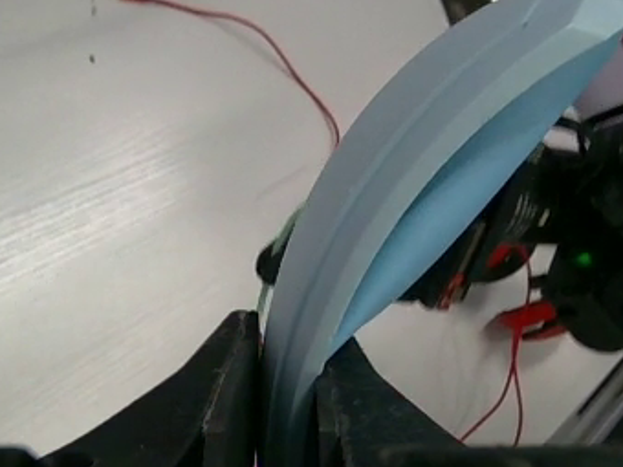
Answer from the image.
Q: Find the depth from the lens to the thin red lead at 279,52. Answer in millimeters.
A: 629mm
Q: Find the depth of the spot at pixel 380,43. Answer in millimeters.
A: 696mm
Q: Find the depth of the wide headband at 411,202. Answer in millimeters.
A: 117mm
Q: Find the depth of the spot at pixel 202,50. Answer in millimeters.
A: 596mm
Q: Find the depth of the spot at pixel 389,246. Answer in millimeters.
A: 116mm
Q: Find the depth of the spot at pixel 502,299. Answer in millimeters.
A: 662mm
